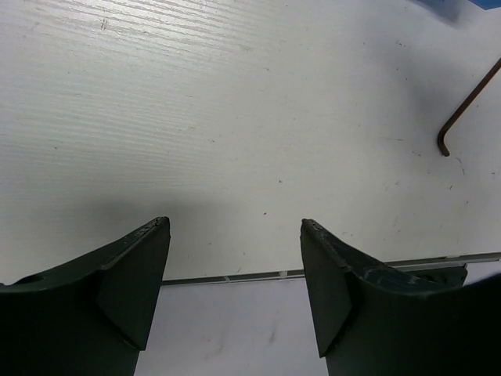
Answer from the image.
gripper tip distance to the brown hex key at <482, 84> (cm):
37.8
